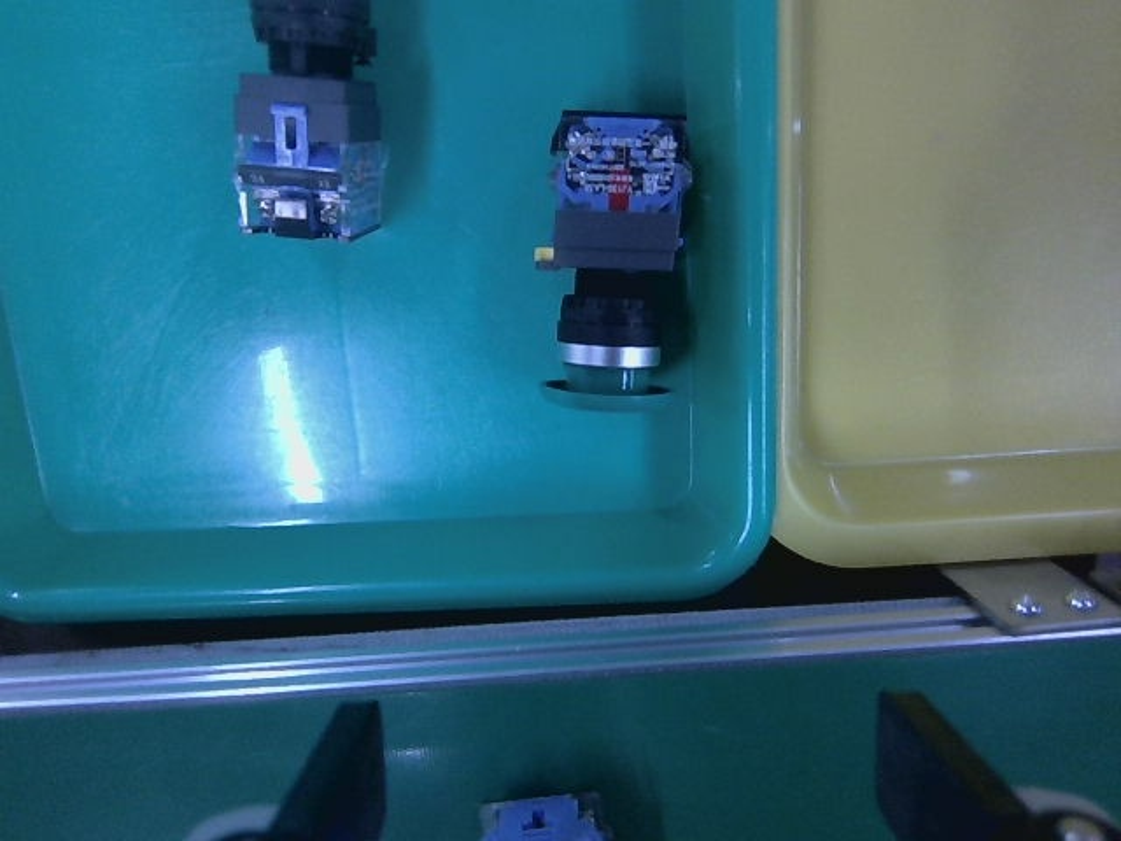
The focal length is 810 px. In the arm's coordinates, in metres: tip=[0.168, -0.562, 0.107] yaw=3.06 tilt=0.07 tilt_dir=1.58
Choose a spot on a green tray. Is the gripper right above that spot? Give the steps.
Green tray: at (223, 384)
Going straight down, the gripper lands at: (602, 564)
Gap right in the image ≈ -0.116 m
Gap up in the image ≈ 0.054 m
Image right, in the arm's axes = (cos(yaw), sin(yaw)) = (cos(3.06), sin(3.06)) = (-0.997, 0.082)
Image up, in the arm's axes = (-sin(yaw), cos(yaw)) = (-0.082, -0.997)
Move = gap right · image right + gap up · image up = -0.116 · (-0.997, 0.082) + 0.054 · (-0.082, -0.997) = (0.111, -0.063) m
Target = tip + move = (0.168, -0.562) + (0.111, -0.063) = (0.279, -0.625) m
Length of the move = √(0.111² + (-0.063)²) = 0.128 m
Lined up (within 0.02 m)? 0.128 ≥ 0.02, so no
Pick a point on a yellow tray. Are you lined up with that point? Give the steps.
Yellow tray: at (951, 424)
Going straight down, the gripper lands at: (602, 564)
Gap right in the image ≈ 0.114 m
Gap up in the image ≈ 0.034 m
Image right, in the arm's axes = (cos(yaw), sin(yaw)) = (cos(3.06), sin(3.06)) = (-0.997, 0.082)
Image up, in the arm's axes = (-sin(yaw), cos(yaw)) = (-0.082, -0.997)
Move = gap right · image right + gap up · image up = 0.114 · (-0.997, 0.082) + 0.034 · (-0.082, -0.997) = (-0.116, -0.025) m
Target = tip + move = (0.168, -0.562) + (-0.116, -0.025) = (0.052, -0.587) m
Length of the move = √((-0.116)² + (-0.025)²) = 0.119 m
Lined up (within 0.02 m)? 0.119 ≥ 0.02, so no
